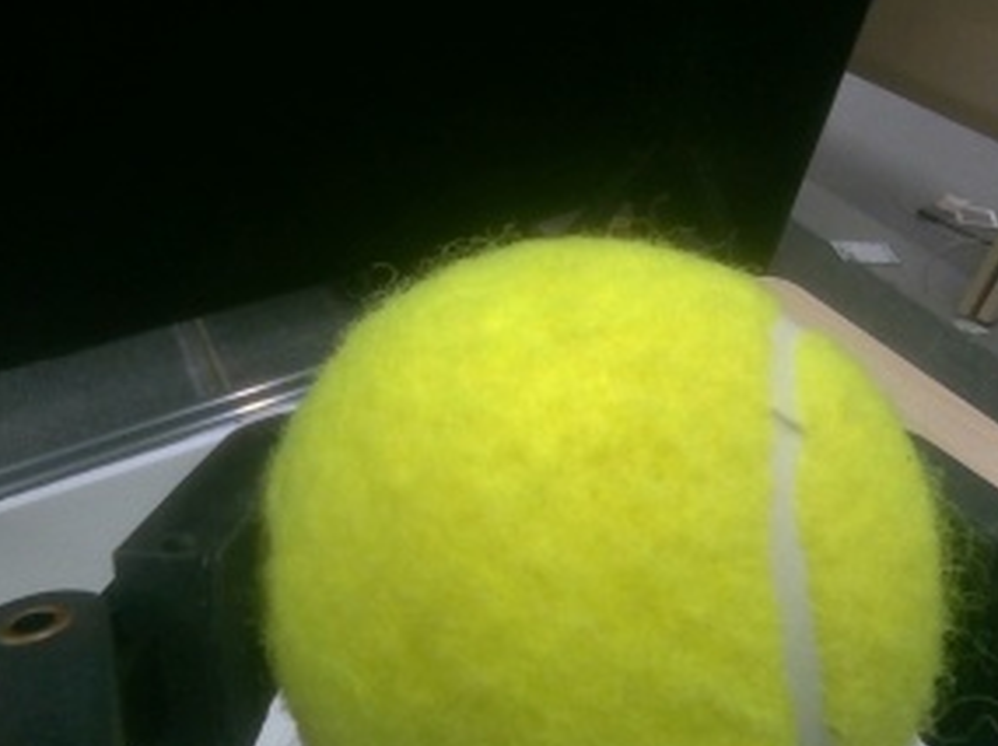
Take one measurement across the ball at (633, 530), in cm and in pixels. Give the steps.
True span ≈ 5.7 cm
Endpoints: (267, 530), (940, 530)
Span in pixels = 940 - 267 = 673 px
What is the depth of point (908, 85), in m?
1.536
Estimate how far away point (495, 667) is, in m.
0.052
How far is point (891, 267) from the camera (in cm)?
167.7
